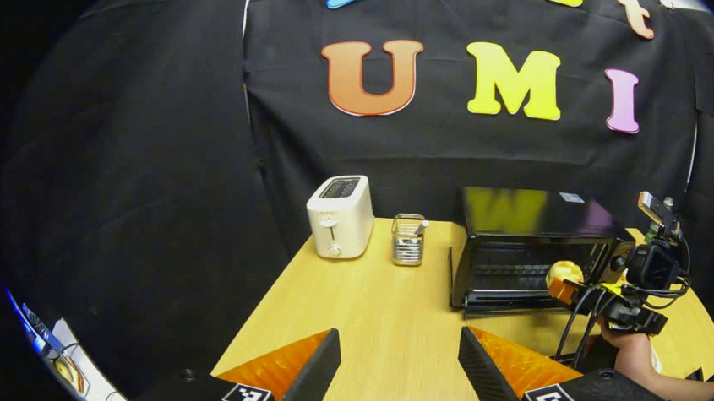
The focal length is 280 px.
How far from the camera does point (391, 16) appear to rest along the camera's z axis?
672mm

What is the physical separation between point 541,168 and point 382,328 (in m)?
0.758

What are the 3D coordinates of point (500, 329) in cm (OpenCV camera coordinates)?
(24.2, 25.7, 37.0)

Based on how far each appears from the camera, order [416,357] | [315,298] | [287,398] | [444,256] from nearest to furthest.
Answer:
[287,398] < [416,357] < [315,298] < [444,256]

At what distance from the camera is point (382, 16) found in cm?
67.5

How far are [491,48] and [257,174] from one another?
88.7 cm

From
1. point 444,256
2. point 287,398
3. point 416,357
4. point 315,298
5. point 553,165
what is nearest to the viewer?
point 287,398

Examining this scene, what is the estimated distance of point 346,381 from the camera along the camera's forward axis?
31.7cm

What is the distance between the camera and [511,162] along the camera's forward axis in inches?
30.01

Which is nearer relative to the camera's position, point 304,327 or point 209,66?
point 304,327

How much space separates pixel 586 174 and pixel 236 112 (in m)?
1.180

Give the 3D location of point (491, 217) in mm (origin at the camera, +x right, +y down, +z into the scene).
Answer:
(219, 30, 402)

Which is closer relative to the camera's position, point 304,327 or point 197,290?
point 304,327

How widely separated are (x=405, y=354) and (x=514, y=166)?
0.726 metres

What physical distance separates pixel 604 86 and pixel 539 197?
0.660m

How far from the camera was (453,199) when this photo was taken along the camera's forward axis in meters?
0.835

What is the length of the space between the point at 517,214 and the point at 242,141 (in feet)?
2.549

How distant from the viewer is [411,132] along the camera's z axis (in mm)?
796

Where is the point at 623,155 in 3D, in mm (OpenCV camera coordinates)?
(932, -216, 601)

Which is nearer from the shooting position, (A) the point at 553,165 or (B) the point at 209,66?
(B) the point at 209,66

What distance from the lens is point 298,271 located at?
58.9 centimetres

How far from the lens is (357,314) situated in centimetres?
45.4

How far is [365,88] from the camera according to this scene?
2.518 feet
